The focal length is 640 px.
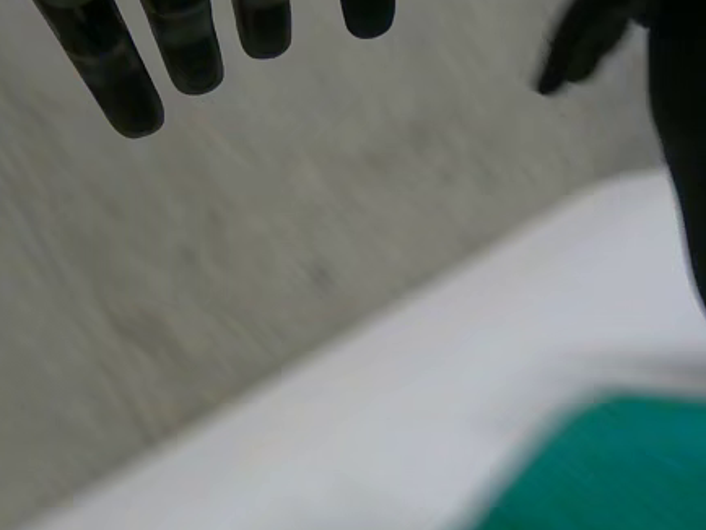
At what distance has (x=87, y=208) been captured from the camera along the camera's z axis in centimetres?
57.2

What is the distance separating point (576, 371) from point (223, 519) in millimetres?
234

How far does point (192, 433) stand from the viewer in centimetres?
59.8

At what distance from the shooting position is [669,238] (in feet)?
1.72

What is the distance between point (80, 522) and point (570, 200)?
67.4cm

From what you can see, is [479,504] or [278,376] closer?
[479,504]

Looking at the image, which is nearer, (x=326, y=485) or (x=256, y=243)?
(x=326, y=485)

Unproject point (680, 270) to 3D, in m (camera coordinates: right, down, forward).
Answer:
(0.238, 0.004, 0.451)

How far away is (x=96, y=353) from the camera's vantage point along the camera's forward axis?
570mm

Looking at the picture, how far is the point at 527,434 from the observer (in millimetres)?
332

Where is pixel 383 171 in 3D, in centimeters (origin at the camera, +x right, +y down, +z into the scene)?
(3.4, -10.4, 71.1)

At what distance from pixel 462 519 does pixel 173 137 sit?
0.45 m

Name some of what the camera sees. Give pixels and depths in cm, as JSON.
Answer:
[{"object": "grey wall", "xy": [109, 306], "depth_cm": 57.7}]

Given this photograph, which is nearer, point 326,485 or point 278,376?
point 326,485

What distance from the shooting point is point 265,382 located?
0.64m

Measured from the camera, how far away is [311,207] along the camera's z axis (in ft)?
2.20

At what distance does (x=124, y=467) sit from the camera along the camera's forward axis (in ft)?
1.89

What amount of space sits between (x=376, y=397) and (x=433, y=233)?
12.10 inches
